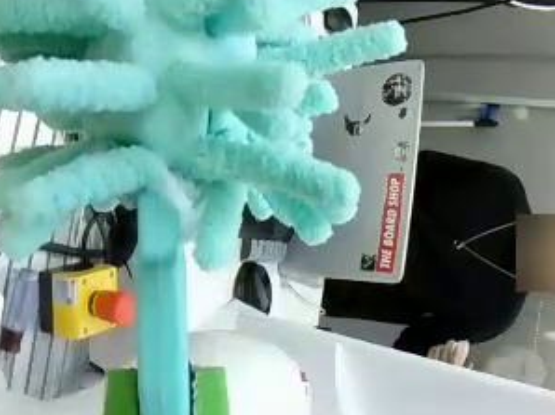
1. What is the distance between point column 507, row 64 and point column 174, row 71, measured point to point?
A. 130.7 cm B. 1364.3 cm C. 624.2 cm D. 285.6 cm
D
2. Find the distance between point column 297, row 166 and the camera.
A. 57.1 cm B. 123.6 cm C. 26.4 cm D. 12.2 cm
D
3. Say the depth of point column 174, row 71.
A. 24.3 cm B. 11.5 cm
B
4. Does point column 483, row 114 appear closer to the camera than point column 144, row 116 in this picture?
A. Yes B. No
B
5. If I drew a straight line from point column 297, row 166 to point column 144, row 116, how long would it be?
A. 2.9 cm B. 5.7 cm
A
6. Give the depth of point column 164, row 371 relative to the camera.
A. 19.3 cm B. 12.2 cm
B
